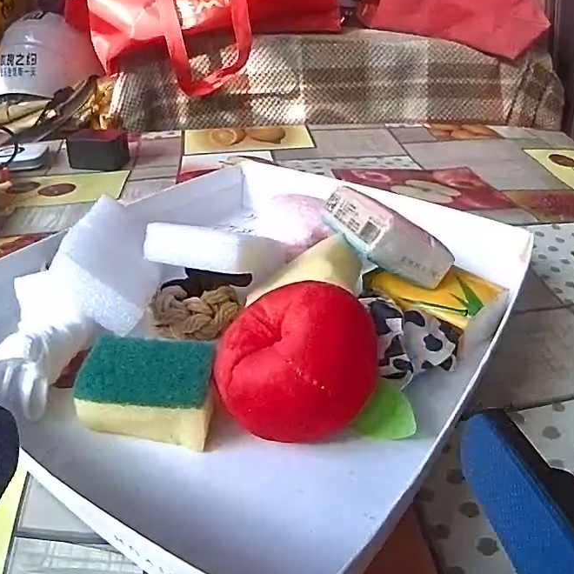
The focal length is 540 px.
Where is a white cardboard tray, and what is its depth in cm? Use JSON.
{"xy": [246, 533], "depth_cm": 18.3}
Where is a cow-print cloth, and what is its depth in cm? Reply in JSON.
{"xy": [408, 341], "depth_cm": 23.8}
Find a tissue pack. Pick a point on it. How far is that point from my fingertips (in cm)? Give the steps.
Where the fingertips would meet: pixel (237, 406), depth ≈ 13.1 cm
Tissue pack: pixel (386, 243), depth ≈ 26.2 cm
Forward = object depth - fingertip depth = 26.2 - 13.1 = 13.1 cm
Right of the fingertips ≈ 7.5 cm
Down from the fingertips ≈ -4.7 cm
Distance = sqrt(forward^2 + right^2 + down^2) = sqrt(13.1^2 + 7.5^2 + (-4.7)^2) = 15.8 cm
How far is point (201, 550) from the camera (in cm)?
17.6
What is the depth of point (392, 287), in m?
0.292
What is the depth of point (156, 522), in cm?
18.8
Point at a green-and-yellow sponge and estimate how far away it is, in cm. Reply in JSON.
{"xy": [144, 392], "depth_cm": 21.4}
